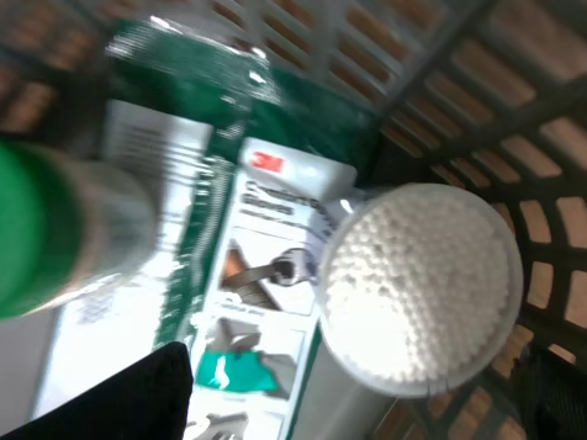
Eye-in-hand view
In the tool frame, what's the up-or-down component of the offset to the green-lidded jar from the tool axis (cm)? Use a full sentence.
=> In the gripper's frame, the green-lidded jar sits relative to its pointing line, up or down, at 1.6 centimeters up.
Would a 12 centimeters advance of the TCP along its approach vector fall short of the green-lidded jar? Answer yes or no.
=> no
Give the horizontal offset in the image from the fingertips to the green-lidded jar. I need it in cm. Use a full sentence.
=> I need to move sideways to line up with the green-lidded jar, and the move is 9.9 centimeters to the left.
